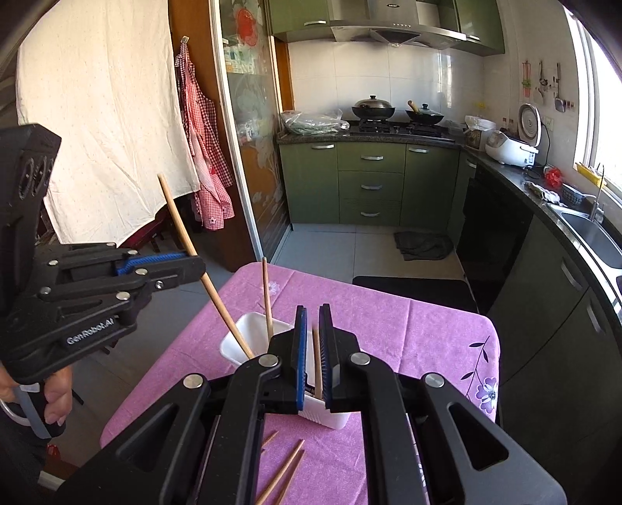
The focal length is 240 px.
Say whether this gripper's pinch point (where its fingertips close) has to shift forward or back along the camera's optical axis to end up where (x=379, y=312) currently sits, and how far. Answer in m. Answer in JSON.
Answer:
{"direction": "forward", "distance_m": 0.301}

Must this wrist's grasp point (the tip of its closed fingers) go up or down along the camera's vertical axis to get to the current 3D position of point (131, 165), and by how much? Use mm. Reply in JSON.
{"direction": "up", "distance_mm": 421}

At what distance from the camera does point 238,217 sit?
50.42 inches

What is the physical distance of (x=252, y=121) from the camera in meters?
1.21

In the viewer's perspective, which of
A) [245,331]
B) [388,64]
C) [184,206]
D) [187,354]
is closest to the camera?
[245,331]

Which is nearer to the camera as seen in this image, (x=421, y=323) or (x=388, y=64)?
(x=421, y=323)

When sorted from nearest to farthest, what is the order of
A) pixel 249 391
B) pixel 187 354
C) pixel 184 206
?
1. pixel 249 391
2. pixel 187 354
3. pixel 184 206

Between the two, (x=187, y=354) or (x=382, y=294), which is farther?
(x=382, y=294)

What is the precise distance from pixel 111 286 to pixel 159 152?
1.18m

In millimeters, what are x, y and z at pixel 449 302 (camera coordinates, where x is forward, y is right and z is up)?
(1235, 843, -278)

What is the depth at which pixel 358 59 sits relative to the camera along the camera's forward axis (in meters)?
1.44

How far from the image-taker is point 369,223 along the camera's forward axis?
1830 mm

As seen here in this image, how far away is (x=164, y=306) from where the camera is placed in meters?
1.46

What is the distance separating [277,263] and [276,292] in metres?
1.23

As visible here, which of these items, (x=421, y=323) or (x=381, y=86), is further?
(x=381, y=86)

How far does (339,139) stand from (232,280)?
1290mm

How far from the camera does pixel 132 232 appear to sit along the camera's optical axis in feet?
2.73

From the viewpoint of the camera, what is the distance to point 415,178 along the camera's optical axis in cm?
149.4

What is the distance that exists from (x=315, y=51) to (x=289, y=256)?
5.755ft

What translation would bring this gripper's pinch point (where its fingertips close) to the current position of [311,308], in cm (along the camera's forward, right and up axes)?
(32.7, 0.5, -6.4)

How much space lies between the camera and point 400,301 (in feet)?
1.46

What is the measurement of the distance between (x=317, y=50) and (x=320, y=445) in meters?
2.31

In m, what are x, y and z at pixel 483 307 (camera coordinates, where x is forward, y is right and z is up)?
(1.031, 0.949, -0.279)

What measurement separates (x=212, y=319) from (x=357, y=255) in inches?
54.62

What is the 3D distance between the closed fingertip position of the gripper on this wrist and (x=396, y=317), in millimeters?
337

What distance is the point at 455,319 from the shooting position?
0.39 m

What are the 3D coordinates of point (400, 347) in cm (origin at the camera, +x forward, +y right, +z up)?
(36.3, 15.4, -15.5)
